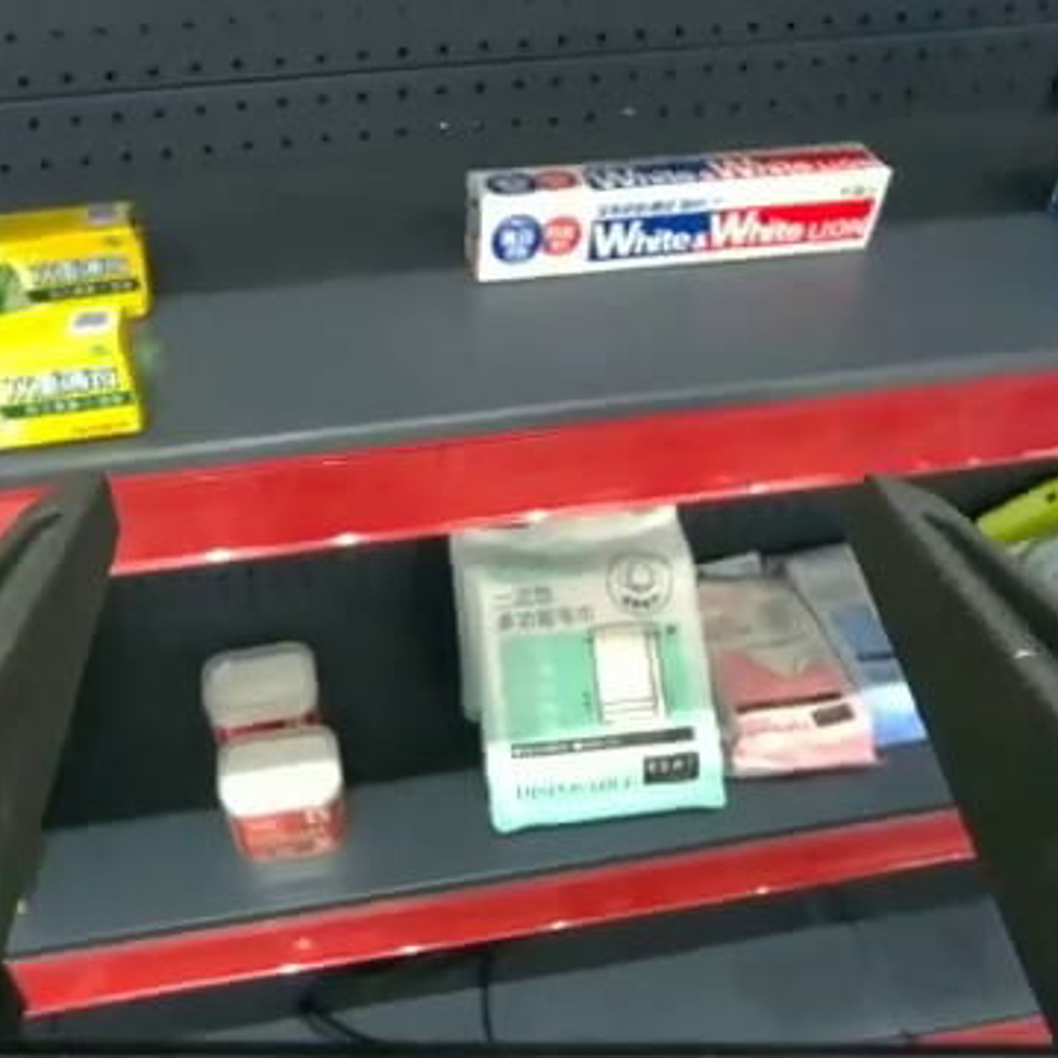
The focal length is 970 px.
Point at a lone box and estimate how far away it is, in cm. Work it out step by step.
Location: (680, 216)
Endpoints: (469, 227), (883, 197)
Span in pixels = √((883 − 469)² + (227 − 197)²) = 415 px
Actual span ≈ 21.0 cm
Distance = focal length × actual span ÷ span in pixels = 970 × 21.0 ÷ 415 = 49.1 cm
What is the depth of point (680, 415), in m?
0.395
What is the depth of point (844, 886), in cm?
107.2
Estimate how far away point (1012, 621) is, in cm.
10.1
